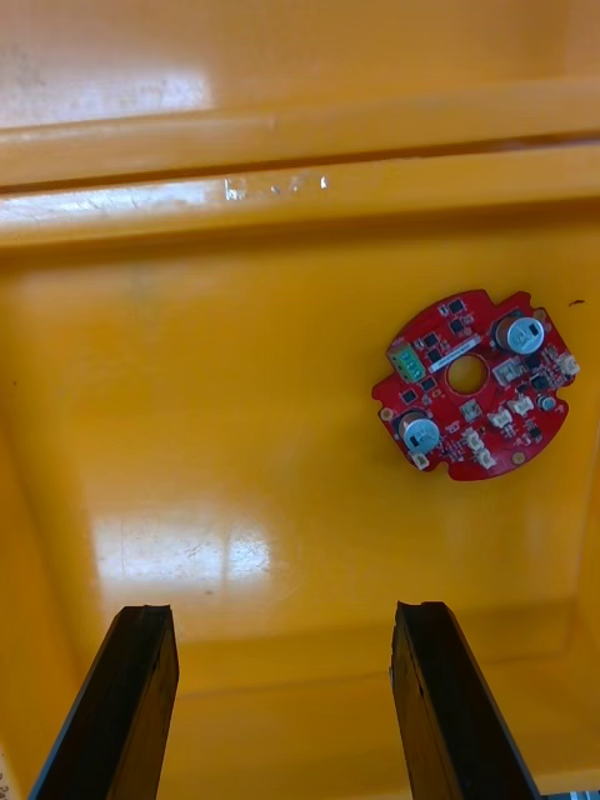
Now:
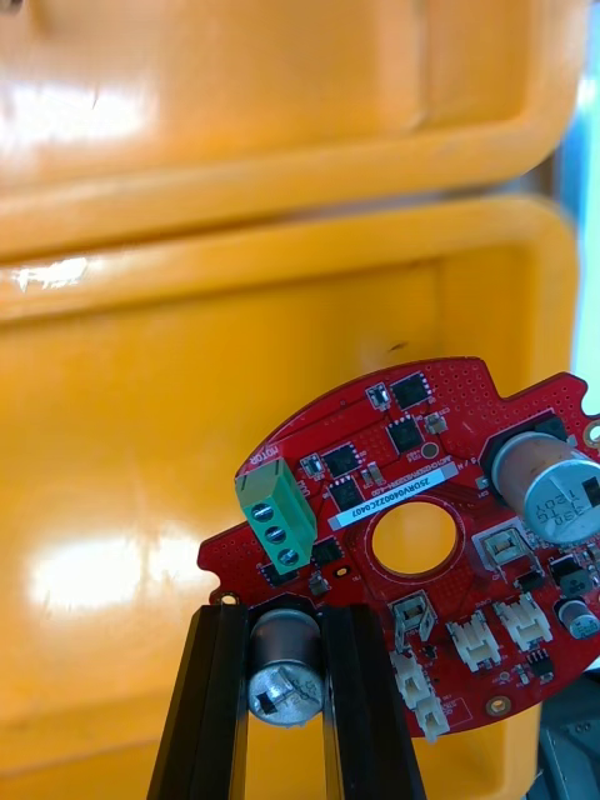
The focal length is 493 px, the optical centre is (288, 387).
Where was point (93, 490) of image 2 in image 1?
[274, 415]
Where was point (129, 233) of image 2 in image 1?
[431, 134]
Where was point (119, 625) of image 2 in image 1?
[271, 556]
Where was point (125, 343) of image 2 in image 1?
[332, 271]
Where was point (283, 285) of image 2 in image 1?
[486, 227]
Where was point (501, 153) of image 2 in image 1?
out of view
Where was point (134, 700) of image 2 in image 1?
[269, 636]
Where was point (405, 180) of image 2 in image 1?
out of view
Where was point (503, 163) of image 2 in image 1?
out of view
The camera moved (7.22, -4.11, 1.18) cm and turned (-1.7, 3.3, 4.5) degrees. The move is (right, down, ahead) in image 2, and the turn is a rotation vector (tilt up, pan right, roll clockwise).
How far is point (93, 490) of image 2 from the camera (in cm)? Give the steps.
Match in image 1: (274, 415)
Lens distortion: small
Corrected for the turn = (274, 415) rotated by (1.7, -3.3, -4.5) degrees = (247, 403)
Disparity in x = 247 - 93 = 154 px
Pixels from centre = 247 - 288 = -41 px
Depth = (focal length · move right - pixels from centre · move ahead) / disparity = (493 · 7.22 - (-41) · 1.18) / 154 = (3559.46 - (-48.38)) / 154 = 3607.84 / 154 = 23.4 cm
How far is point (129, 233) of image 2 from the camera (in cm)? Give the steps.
Match in image 1: (431, 134)
Lens distortion: small
Corrected for the turn = (431, 134) rotated by (1.7, -3.3, -4.5) degrees = (382, 109)
Disparity in x = 382 - 129 = 253 px
Pixels from centre = 382 - 288 = 94 px
Depth = (focal length · move right - pixels from centre · move ahead) / disparity = (493 · 7.22 - 94 · 1.18) / 253 = (3559.46 - 110.92) / 253 = 3448.54 / 253 = 13.6 cm
